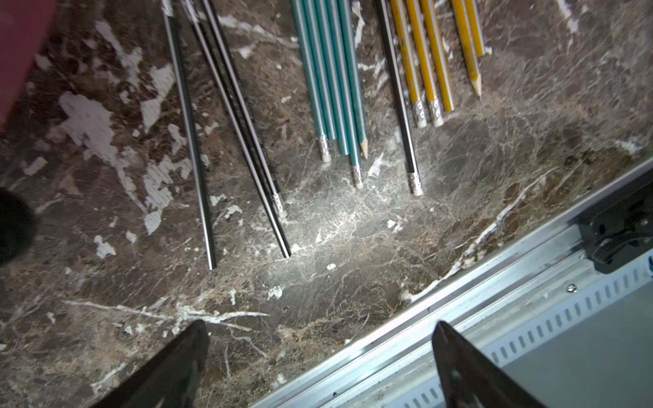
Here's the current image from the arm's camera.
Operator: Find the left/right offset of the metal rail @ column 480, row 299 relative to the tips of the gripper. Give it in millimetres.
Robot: The lateral move that lines the hand up with the metal rail @ column 480, row 299 is 167 millimetres to the right.
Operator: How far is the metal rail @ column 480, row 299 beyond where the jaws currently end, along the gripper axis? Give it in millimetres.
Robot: The forward offset of the metal rail @ column 480, row 299 from the gripper's fingertips along the gripper's pointing direction is 107 millimetres.
